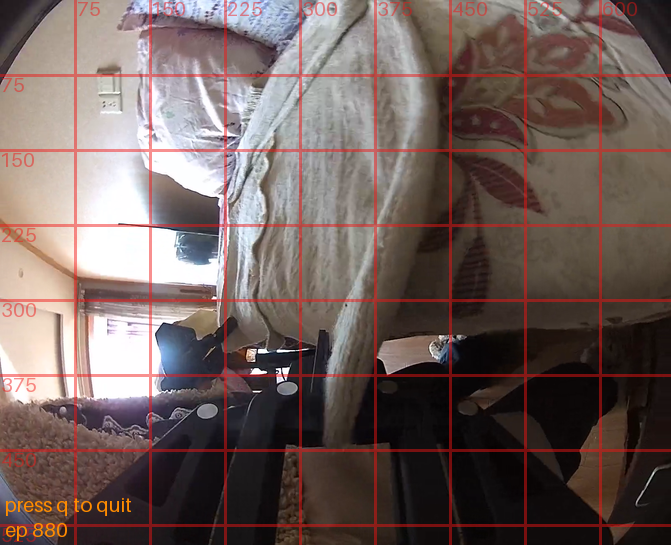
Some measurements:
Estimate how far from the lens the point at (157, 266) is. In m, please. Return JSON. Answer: {"result_m": 3.30}
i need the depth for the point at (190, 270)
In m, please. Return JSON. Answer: {"result_m": 3.37}
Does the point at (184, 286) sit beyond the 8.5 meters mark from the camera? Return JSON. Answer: {"result": false}
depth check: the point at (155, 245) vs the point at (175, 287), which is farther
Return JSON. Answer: {"result": "point at (175, 287)"}
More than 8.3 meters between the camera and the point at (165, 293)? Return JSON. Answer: {"result": false}
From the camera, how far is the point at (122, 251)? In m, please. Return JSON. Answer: {"result_m": 2.84}
